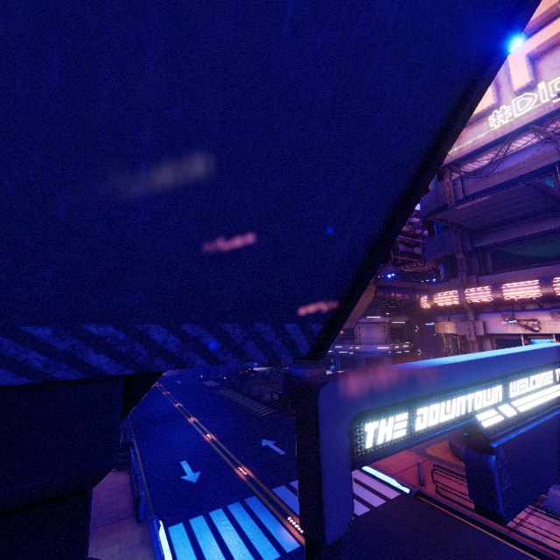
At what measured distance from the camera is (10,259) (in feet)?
6.45

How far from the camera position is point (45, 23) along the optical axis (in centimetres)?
141

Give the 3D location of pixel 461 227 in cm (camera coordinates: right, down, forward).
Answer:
(946, -271, 1459)

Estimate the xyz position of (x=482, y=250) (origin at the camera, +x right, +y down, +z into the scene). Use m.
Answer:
(11.22, -1.62, 15.51)

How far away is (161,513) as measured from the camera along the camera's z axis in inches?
486

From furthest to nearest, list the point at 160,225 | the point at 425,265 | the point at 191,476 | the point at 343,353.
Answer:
the point at 343,353 > the point at 425,265 > the point at 191,476 > the point at 160,225

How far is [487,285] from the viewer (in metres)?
14.8

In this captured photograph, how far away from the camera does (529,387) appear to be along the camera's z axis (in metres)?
3.77

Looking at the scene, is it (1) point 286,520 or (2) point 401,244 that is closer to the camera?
(1) point 286,520

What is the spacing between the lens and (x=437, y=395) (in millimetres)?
2682

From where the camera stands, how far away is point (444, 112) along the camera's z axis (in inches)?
104

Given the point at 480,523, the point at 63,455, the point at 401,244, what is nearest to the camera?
the point at 63,455

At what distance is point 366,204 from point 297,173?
0.92m

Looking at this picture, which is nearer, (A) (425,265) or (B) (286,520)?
(B) (286,520)

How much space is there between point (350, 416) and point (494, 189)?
59.3 ft

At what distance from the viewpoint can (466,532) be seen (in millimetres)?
10625

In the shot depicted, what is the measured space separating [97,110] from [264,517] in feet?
49.3

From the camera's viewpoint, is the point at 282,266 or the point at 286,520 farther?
the point at 286,520

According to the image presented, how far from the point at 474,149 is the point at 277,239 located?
676 inches

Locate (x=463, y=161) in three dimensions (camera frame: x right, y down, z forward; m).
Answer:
(10.35, -6.70, 15.81)

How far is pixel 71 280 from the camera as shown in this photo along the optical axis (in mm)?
2215

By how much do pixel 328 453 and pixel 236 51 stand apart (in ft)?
8.90

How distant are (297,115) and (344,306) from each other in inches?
96.4
